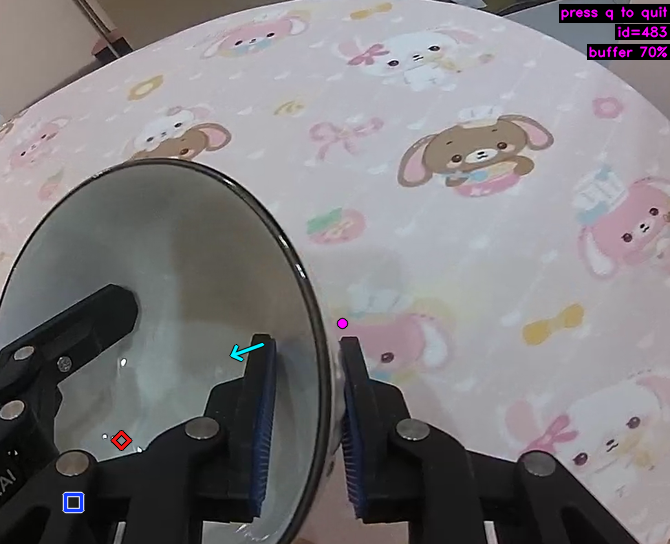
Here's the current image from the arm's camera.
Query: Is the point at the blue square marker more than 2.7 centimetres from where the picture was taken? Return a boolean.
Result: True
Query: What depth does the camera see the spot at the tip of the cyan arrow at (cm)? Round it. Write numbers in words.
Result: Fourteen centimetres
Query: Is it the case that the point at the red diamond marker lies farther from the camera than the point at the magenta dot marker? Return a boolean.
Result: False
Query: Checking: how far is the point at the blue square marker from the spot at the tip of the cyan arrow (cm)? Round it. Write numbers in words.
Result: Eight centimetres
